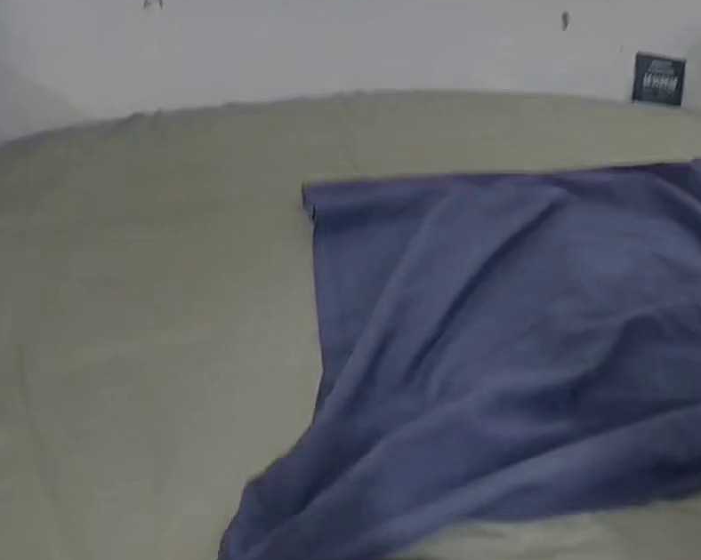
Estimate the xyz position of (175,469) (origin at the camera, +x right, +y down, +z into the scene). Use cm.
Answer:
(-10.0, 10.5, 26.1)

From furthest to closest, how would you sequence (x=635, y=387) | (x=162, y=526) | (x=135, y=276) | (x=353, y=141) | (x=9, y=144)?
(x=9, y=144), (x=353, y=141), (x=135, y=276), (x=635, y=387), (x=162, y=526)

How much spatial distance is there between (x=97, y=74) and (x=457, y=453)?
125.4 cm

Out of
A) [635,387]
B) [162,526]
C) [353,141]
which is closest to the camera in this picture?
[162,526]

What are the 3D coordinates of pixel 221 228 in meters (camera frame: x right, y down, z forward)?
(-0.131, -0.055, 0.505)

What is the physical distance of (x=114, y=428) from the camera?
0.942ft

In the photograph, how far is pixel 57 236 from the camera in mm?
522

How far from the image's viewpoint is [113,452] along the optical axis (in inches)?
10.70

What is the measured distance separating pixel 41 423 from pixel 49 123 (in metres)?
1.17

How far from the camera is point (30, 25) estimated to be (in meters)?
1.01

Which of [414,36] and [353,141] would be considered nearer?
[353,141]

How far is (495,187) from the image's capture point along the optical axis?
0.53 meters

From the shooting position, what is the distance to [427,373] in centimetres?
31.4

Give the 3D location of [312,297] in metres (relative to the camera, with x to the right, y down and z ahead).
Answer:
(-0.029, 0.013, 0.392)

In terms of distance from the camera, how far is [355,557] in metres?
0.20

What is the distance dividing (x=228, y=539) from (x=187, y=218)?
1.260 feet

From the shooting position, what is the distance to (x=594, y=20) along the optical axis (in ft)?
3.61

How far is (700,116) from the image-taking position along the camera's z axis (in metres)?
1.00

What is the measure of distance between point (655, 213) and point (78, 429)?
573 mm

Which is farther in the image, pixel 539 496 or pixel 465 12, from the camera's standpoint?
pixel 465 12

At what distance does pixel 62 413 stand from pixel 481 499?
0.889ft

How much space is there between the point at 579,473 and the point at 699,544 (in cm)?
8.0
